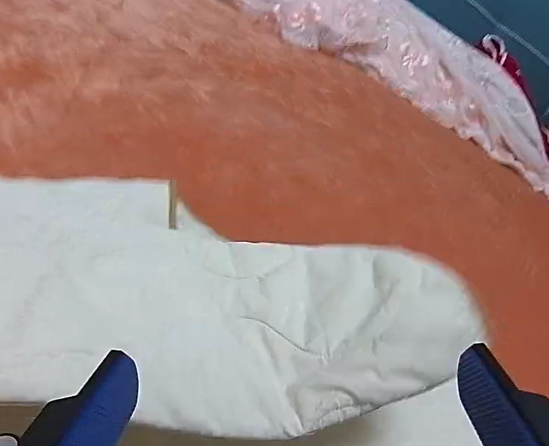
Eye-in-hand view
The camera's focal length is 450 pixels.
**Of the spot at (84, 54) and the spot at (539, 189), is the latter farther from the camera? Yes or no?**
yes

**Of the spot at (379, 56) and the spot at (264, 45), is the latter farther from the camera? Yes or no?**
no

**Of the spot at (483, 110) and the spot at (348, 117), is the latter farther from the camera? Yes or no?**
no

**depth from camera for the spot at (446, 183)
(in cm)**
around 83.0 centimeters

